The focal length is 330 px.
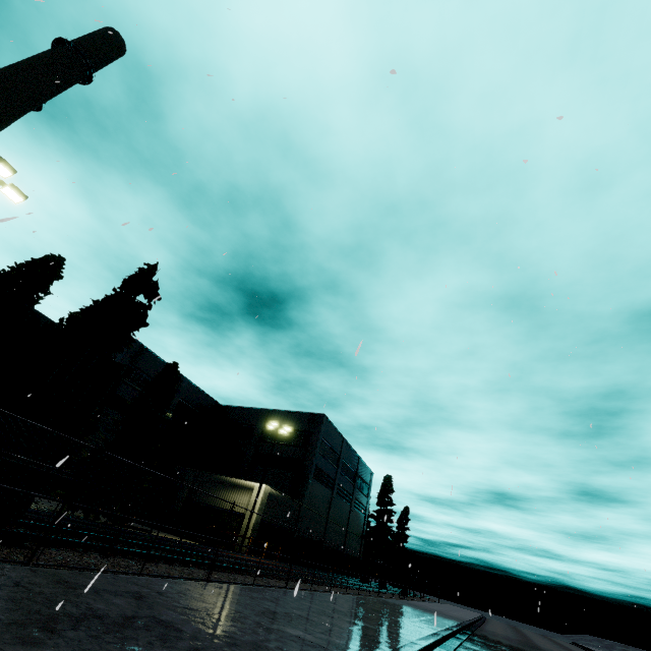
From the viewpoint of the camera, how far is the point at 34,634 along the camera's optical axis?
321 centimetres

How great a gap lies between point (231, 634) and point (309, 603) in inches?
273

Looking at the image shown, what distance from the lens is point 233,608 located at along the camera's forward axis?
6711 millimetres

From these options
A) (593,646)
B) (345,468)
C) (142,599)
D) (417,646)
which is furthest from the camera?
(593,646)

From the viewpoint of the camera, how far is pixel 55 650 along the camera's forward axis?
3014 mm

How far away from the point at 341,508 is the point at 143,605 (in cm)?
4401

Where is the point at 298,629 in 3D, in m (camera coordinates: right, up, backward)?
(-0.54, -6.14, -6.58)

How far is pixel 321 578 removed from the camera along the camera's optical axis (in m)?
22.9

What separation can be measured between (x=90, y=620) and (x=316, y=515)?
38.0 m

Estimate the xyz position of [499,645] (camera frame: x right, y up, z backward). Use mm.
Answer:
(9320, -17092, -17391)

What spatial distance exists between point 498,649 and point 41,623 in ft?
67.4

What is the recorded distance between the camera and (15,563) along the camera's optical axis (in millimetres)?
5738

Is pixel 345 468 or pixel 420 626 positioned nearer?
pixel 420 626

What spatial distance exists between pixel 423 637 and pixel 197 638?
9215 mm

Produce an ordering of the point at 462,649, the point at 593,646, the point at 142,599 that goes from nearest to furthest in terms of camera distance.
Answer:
the point at 142,599
the point at 462,649
the point at 593,646

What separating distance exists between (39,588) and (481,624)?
3980cm

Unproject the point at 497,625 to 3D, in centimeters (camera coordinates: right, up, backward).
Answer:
(2062, -3583, -3894)

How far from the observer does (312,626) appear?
285 inches

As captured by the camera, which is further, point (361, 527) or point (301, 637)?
point (361, 527)

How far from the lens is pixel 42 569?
5566 millimetres

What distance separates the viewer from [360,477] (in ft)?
169

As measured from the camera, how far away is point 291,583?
48.4ft

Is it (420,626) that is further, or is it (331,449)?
(331,449)
